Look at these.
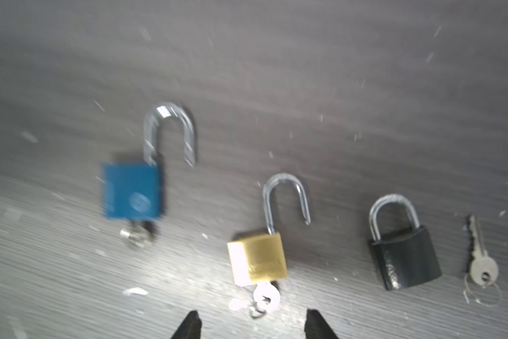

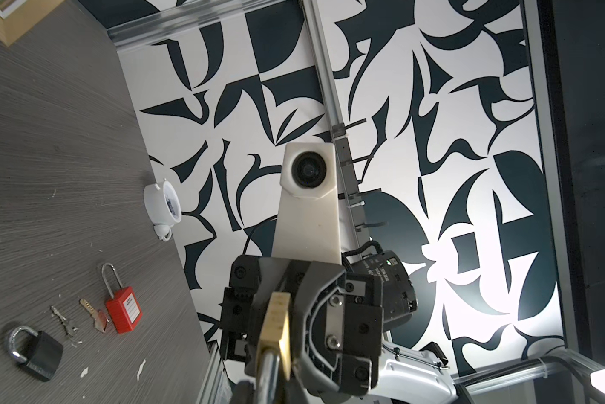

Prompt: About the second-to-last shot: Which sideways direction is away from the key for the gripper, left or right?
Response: left

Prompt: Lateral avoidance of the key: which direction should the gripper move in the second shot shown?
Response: right

